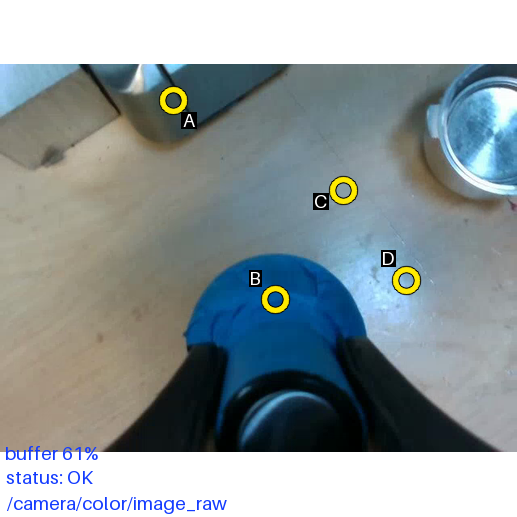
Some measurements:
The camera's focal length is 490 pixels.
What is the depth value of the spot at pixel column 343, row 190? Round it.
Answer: Close to 24 cm.
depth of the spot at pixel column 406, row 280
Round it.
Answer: It's roughly 24 cm from the lens.
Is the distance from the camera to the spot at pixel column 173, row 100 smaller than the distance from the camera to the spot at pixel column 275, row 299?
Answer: No
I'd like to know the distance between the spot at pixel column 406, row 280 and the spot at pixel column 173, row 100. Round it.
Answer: I'd say 13 cm.
